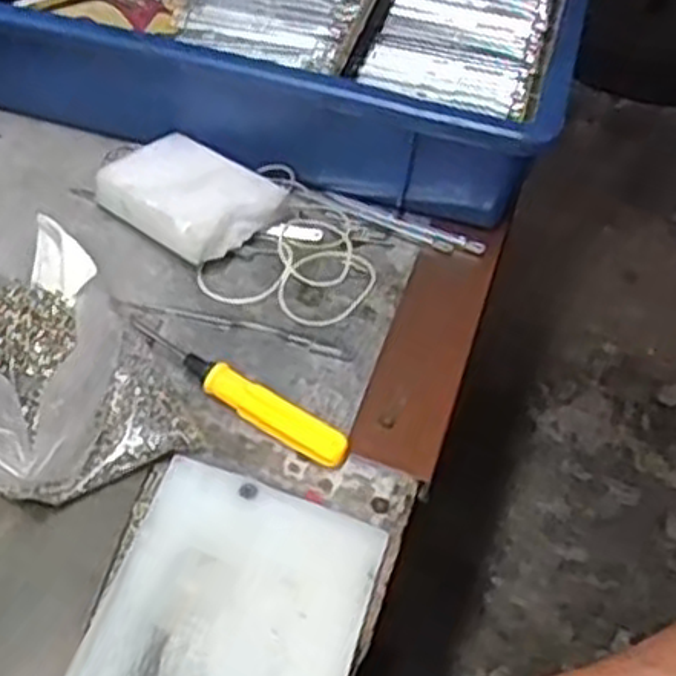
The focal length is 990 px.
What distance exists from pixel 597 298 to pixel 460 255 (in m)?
0.869

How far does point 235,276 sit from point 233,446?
10.1 centimetres

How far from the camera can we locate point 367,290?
492 mm

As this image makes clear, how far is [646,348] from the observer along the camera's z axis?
4.348 feet

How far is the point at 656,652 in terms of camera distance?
31.8 centimetres

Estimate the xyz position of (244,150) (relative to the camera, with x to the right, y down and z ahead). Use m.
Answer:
(-0.051, -0.102, 0.533)

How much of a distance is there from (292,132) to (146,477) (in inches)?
7.88

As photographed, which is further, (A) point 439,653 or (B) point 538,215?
(B) point 538,215

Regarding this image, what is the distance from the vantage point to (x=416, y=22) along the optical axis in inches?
22.01

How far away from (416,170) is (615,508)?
2.506 feet

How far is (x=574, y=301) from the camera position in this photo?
52.49 inches

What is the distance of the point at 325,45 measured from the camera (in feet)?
1.915

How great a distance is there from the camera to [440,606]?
1081 millimetres

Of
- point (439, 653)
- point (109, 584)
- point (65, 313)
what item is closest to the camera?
point (109, 584)

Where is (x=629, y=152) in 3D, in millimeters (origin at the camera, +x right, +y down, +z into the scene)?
(450, -289, 1579)

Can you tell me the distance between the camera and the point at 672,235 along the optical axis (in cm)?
142.4

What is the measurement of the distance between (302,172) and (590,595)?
728 mm

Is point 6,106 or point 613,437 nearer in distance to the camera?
point 6,106

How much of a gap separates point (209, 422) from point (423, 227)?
16.4cm

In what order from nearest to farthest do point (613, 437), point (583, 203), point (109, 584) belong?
point (109, 584) → point (613, 437) → point (583, 203)

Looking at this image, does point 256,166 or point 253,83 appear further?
point 256,166

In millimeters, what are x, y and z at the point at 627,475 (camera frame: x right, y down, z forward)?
(333, 158, 1198)

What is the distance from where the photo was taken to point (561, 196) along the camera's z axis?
4.507ft
